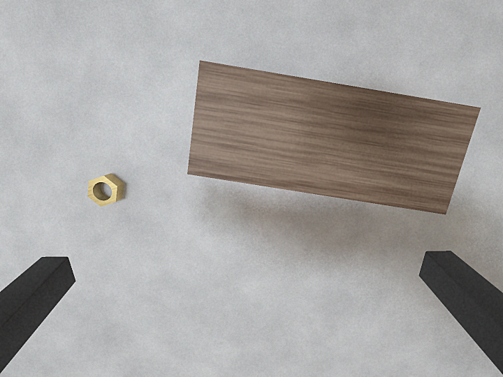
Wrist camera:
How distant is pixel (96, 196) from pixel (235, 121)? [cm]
13 centimetres
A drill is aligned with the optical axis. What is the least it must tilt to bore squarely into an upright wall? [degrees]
77 deg
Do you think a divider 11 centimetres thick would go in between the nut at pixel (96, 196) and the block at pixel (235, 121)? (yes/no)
no
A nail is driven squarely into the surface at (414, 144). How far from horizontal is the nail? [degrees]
90 deg
